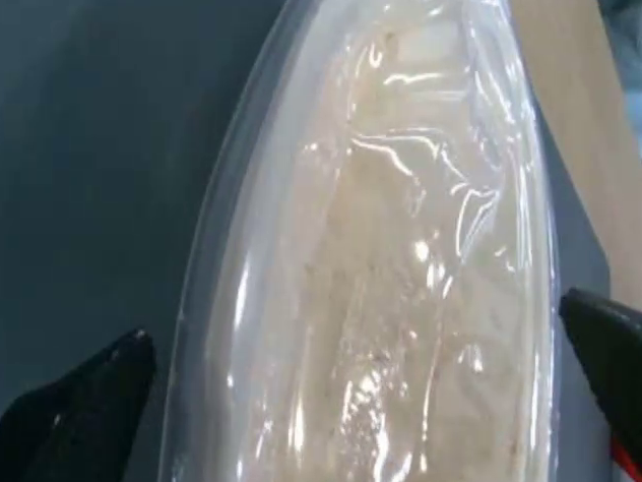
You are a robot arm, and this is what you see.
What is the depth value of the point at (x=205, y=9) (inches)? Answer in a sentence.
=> The range from the camera to the point at (x=205, y=9) is 6.7 in.
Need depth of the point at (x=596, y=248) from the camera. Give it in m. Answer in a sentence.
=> The z-distance from the camera to the point at (x=596, y=248) is 0.566 m.
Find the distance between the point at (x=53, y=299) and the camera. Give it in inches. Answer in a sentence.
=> In camera coordinates, the point at (x=53, y=299) has a depth of 4.9 in.
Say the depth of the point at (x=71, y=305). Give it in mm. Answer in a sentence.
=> The camera sees the point at (x=71, y=305) at a depth of 128 mm.
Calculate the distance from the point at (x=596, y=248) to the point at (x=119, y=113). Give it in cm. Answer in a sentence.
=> The actual distance between the point at (x=596, y=248) and the point at (x=119, y=113) is close to 56.5 cm.
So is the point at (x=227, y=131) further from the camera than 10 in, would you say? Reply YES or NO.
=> NO
